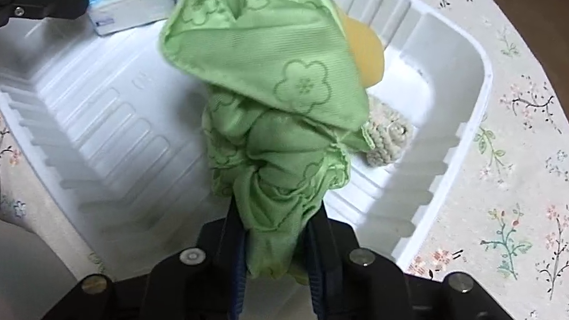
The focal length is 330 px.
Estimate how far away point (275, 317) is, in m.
0.119
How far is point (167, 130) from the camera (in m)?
0.155
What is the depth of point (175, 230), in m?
0.134
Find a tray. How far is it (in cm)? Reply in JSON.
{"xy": [103, 126], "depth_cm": 15.4}
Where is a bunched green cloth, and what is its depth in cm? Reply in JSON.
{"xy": [269, 72], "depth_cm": 8.0}
